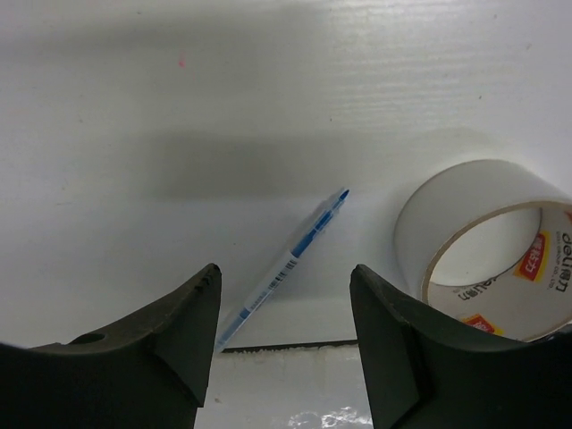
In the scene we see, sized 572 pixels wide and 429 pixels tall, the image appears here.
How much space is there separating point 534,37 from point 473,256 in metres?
0.111

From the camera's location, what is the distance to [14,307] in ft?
0.721

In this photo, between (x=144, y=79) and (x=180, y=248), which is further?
(x=180, y=248)

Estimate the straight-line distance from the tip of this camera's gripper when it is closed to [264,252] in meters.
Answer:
0.052

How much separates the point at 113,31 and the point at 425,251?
165mm

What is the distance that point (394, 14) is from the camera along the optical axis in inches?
5.69

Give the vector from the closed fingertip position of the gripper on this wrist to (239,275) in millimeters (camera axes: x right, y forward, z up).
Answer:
(-28, 58, -11)

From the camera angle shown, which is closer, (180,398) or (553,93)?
(180,398)

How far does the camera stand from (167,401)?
0.264ft

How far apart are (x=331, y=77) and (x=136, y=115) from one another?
0.302 ft

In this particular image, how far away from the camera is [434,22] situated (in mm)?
146

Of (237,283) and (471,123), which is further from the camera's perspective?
(237,283)

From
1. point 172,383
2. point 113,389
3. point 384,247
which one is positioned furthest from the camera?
point 384,247

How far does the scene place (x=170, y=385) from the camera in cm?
8.3

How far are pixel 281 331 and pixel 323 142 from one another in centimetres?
12.6

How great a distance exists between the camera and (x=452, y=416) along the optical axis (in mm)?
61

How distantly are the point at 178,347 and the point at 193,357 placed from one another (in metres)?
0.015

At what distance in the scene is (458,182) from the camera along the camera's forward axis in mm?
163

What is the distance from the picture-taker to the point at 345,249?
0.198m

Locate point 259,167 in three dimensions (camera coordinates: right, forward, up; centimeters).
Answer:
(-1.5, 17.6, 2.5)

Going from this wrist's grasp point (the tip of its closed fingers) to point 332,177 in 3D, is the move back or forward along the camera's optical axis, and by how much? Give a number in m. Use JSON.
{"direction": "forward", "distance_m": 0.029}

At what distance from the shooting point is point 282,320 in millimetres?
223

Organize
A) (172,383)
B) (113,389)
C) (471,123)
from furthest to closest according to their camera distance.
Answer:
(471,123), (172,383), (113,389)

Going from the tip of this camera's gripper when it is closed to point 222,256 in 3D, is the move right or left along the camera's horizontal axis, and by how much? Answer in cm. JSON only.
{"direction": "left", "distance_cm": 3.7}

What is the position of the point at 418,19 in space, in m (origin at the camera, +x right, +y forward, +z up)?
(0.053, 0.145, 0.082)

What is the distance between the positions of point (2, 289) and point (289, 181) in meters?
0.190

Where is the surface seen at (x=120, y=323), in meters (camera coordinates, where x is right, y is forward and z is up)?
(-0.042, 0.085, -0.026)
